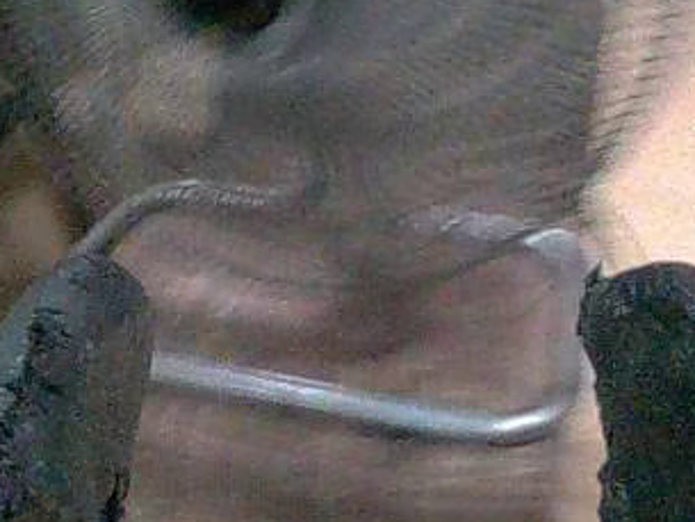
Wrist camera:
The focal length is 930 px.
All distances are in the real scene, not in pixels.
Report the point-to-point distance between point (172, 491) and point (28, 484). Tell me briefly.
=> That's roughly 58.7 centimeters.
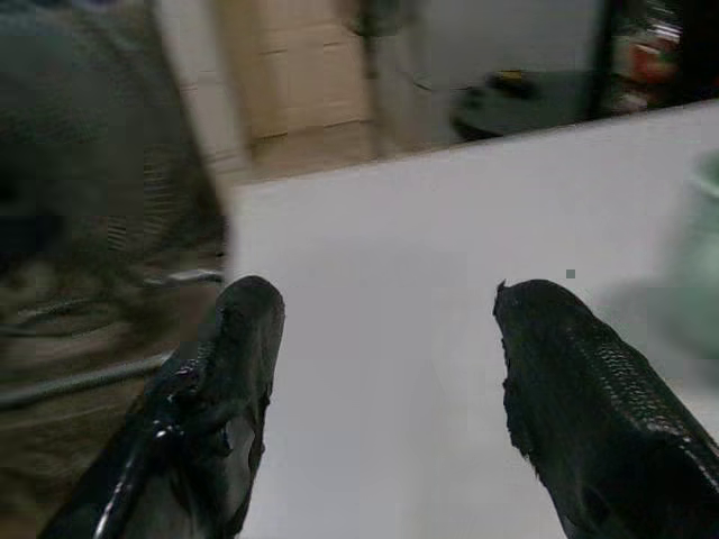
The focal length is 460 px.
Report the point-to-point distance between point (3, 338) and point (616, 376). Tell me briefly.
=> That's roughly 99.8 centimeters.
